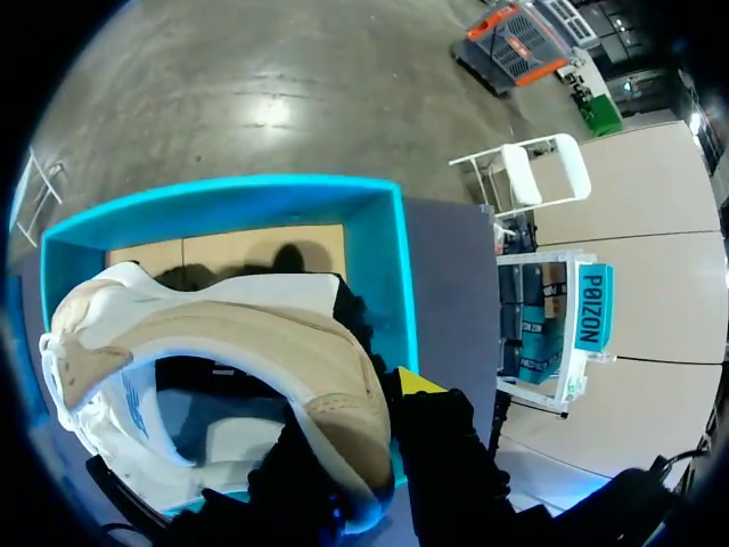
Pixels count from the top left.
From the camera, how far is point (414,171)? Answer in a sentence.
Seen from the camera, point (414,171) lies at a depth of 1311 millimetres.
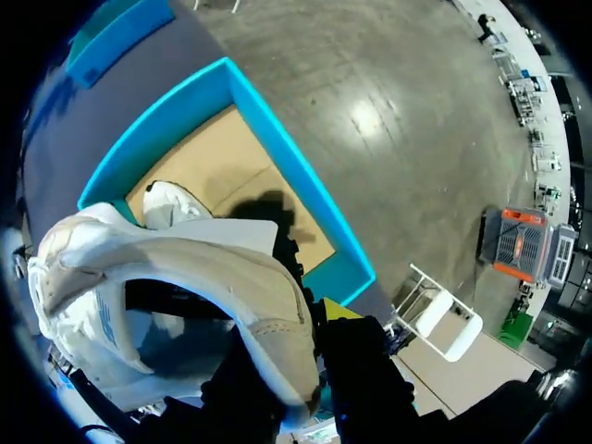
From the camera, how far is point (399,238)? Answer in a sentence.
Seen from the camera, point (399,238) lies at a depth of 1430 millimetres.
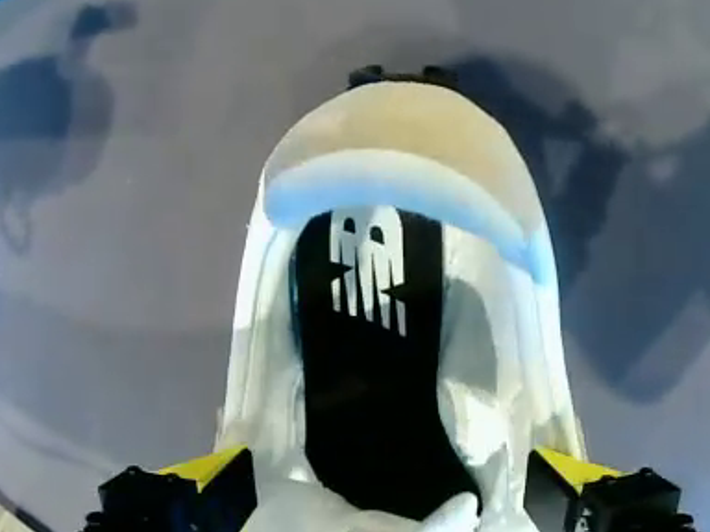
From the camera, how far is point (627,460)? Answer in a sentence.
Seen from the camera, point (627,460) lies at a depth of 186 millimetres.
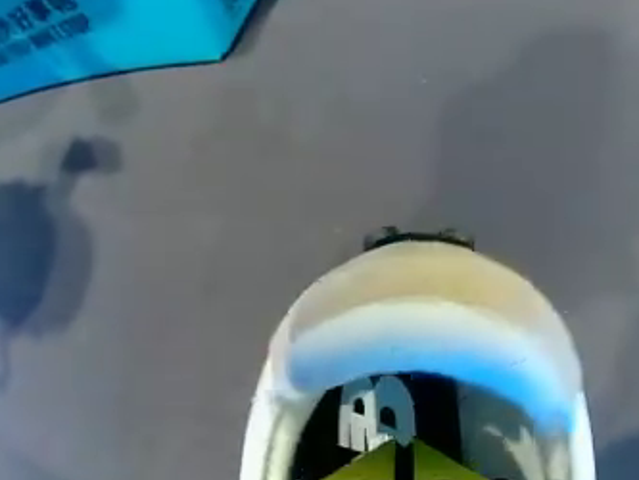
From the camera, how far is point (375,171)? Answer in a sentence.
Seen from the camera, point (375,171) lies at a depth of 184 millimetres.
